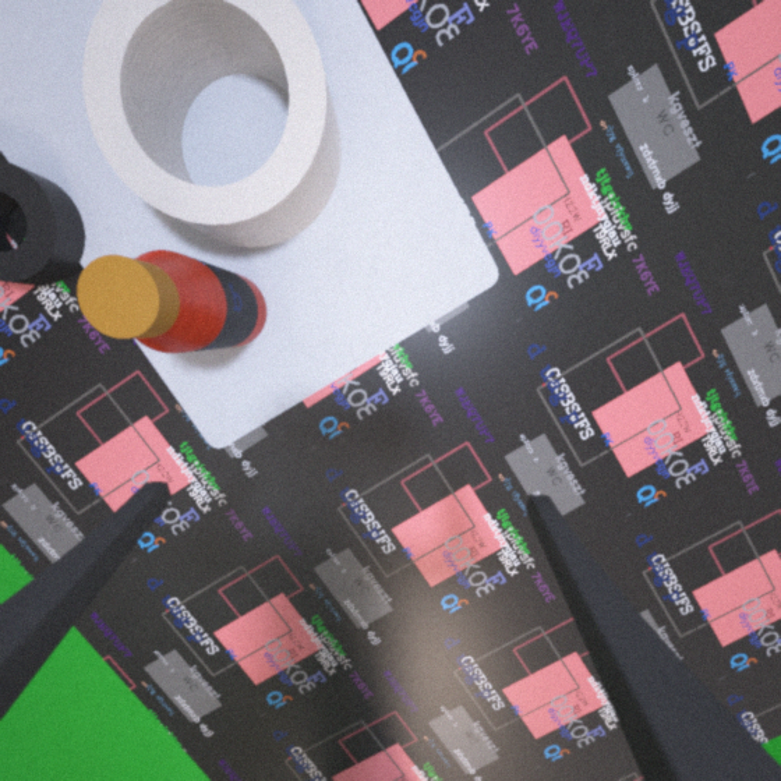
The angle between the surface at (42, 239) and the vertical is 90°.
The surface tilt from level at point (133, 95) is 90°.
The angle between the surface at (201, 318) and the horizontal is 63°.
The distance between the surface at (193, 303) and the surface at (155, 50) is 12.8 cm.
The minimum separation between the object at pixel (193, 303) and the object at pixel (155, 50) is 1.6 cm.
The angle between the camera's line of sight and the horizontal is 80°.
